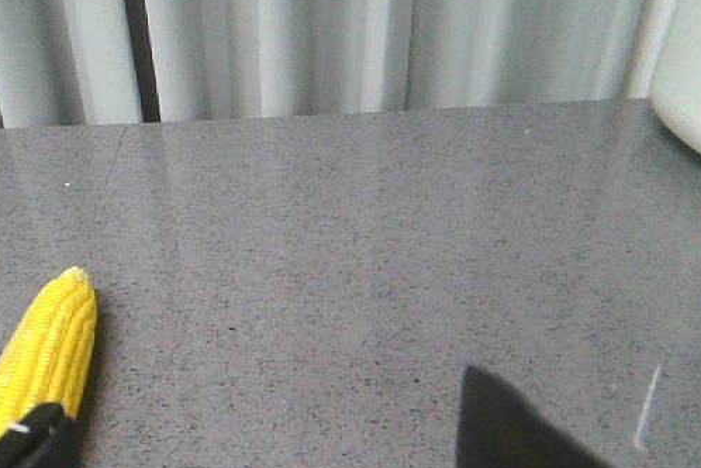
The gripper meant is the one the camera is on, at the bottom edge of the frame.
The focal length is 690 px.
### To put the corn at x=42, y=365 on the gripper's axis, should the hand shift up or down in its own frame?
down

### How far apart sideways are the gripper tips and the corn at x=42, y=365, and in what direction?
left 12.2 cm

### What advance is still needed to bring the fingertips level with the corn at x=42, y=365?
23.5 cm

